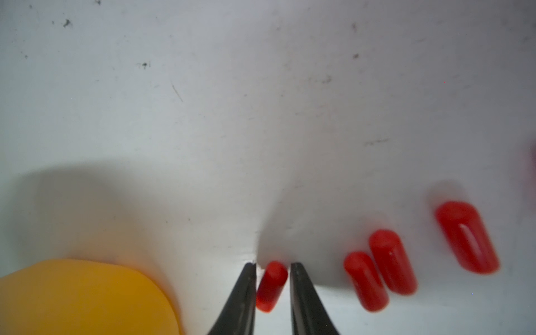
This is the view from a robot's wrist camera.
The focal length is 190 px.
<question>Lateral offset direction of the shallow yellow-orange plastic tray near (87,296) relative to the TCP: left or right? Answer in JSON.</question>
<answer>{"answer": "left"}</answer>
